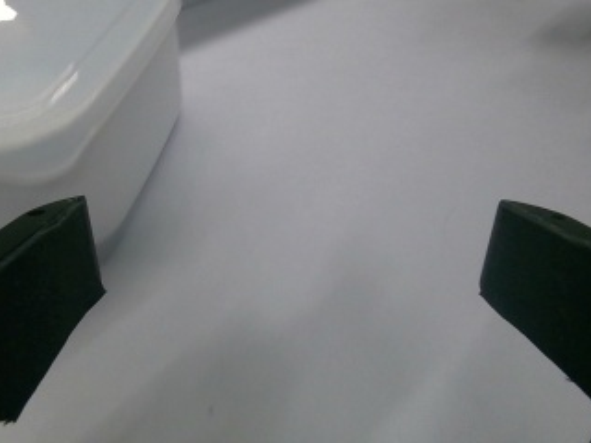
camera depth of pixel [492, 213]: 18.1 centimetres
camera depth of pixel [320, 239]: 16.2 centimetres
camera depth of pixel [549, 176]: 19.9 centimetres
